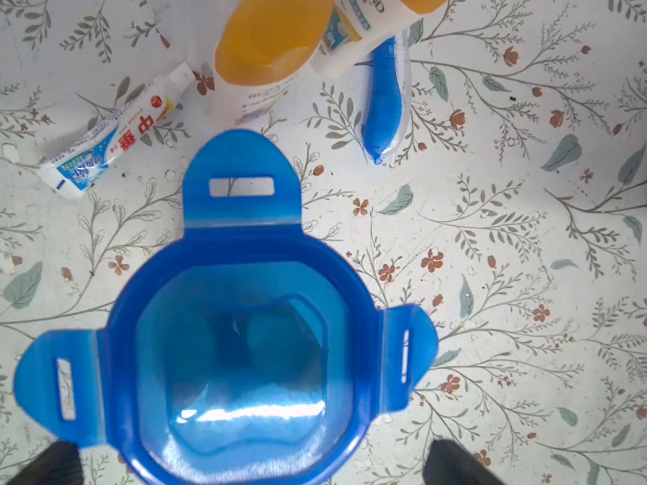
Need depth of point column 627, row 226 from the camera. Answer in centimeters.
It's about 32.8 cm away.
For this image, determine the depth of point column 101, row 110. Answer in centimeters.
It's roughly 20.8 cm from the lens.
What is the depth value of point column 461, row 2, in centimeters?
It's about 26.3 cm away.
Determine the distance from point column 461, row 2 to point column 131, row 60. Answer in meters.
Estimated: 0.215 m.
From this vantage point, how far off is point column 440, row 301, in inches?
The depth is 11.5 in.
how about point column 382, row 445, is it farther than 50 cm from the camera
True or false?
false
